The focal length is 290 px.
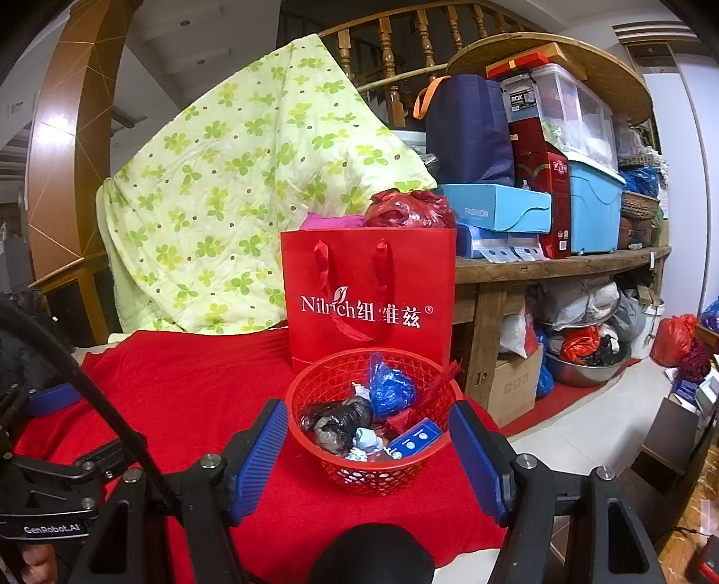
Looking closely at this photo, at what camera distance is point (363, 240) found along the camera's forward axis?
1.688ft

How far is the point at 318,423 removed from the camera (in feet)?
1.147

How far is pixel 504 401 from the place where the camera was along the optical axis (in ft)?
2.951

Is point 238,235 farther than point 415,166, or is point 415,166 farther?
point 238,235

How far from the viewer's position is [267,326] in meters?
1.111

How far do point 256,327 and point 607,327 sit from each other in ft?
5.232

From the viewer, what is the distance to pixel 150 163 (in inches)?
39.24

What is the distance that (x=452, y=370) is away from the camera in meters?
0.392

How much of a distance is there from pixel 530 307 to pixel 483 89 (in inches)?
34.71

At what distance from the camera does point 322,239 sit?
55.5 centimetres

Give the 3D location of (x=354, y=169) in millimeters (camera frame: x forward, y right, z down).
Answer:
(832, -17, -375)

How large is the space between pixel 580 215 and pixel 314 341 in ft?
2.887

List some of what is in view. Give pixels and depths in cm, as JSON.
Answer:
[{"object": "blue bag", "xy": [389, 386], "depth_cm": 40.1}, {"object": "red paper gift bag", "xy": [370, 298], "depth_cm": 53.8}, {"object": "blue card", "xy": [415, 438], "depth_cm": 33.6}, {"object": "red plastic basket", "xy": [361, 471], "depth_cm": 28.9}, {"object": "black bag", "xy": [337, 417], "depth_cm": 36.1}, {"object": "cluttered wooden shelf", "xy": [551, 265], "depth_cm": 68.1}]

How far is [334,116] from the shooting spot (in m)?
0.969

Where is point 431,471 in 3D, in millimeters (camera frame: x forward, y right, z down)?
(382, 113, 279)

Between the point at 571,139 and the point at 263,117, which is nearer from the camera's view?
the point at 571,139

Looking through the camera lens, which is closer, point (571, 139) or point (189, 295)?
point (571, 139)

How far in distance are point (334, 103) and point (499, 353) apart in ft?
3.695
